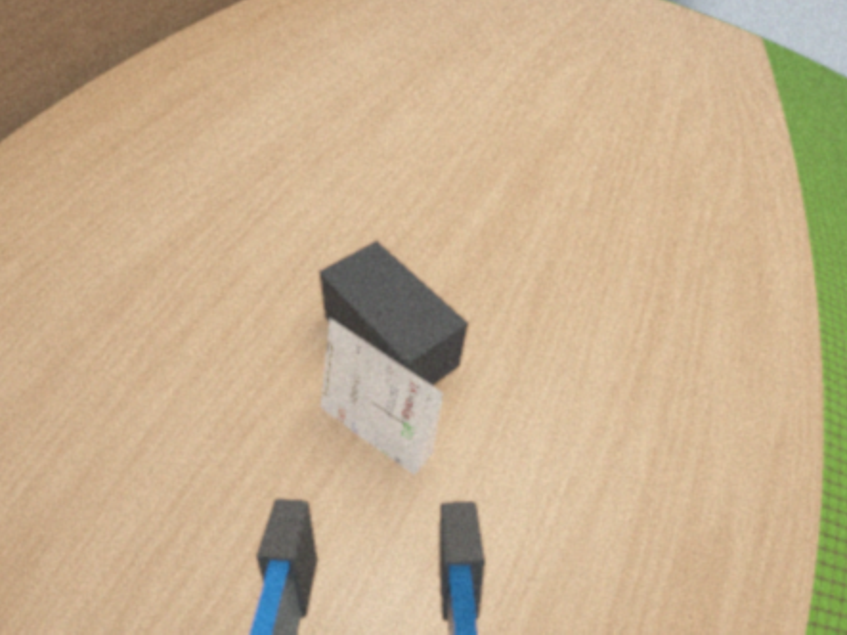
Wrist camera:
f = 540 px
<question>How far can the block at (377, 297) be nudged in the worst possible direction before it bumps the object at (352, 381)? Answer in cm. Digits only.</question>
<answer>1.3</answer>
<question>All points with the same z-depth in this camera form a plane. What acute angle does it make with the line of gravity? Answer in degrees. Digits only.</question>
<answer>51</answer>
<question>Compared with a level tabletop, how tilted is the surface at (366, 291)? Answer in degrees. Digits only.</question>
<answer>0</answer>
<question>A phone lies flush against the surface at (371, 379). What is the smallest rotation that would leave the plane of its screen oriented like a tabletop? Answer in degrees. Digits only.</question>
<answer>76</answer>
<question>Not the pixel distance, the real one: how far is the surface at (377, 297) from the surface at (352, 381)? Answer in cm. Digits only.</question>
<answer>4.6</answer>
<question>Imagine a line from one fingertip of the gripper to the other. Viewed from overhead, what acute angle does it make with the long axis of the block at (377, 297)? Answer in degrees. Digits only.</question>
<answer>50</answer>
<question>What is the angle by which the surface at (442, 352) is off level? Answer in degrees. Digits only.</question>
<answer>89</answer>
